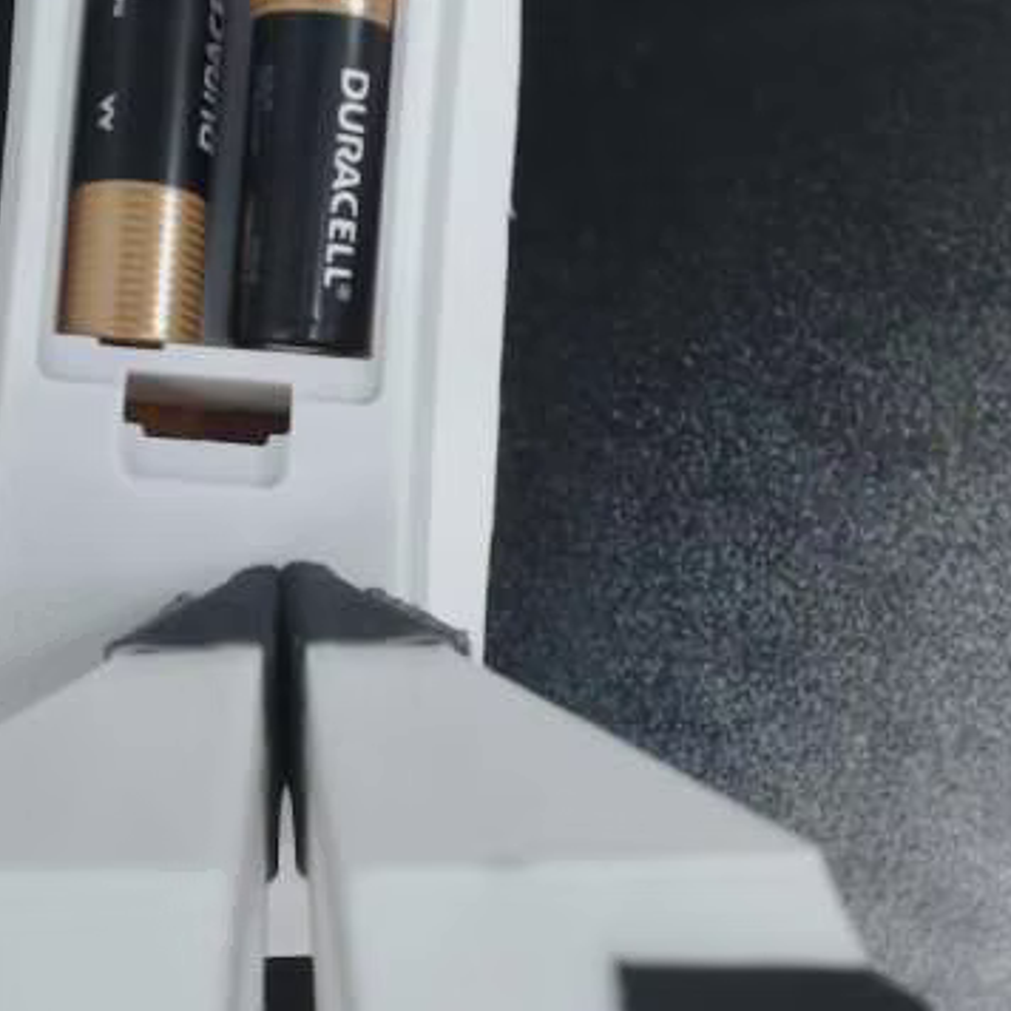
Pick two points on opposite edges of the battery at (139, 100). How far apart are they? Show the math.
True size ~ 1.5 cm
Endpoints: (80, 96), (222, 108)
Apparent size = sqrt((222 - 80)**2 + (108 - 96)**2) = 143 px
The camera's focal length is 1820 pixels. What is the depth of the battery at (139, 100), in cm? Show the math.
Distance from the camera = focal length * true size / apparent size = 1820 * 1.5 / 143 = 19.1 cm
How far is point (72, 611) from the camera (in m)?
0.16
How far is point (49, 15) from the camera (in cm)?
17.7
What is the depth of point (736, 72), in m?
0.20
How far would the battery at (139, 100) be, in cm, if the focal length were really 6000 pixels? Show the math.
Distance from the camera = focal length * true size / apparent size = 6000 * 1.5 / 143 = 62.9 cm
